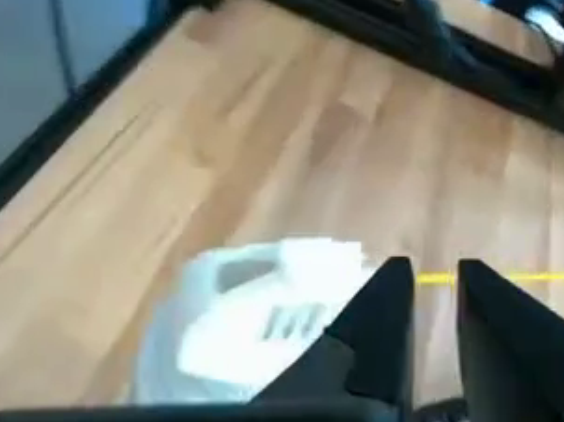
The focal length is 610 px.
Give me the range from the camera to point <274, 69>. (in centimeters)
about 54.0cm

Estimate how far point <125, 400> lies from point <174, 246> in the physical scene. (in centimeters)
about 10.4cm

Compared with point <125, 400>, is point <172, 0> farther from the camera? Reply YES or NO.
YES

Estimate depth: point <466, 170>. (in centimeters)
about 51.8cm

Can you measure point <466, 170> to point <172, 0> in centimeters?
about 30.9cm

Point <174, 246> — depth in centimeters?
about 40.9cm

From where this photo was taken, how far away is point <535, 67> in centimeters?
about 60.5cm

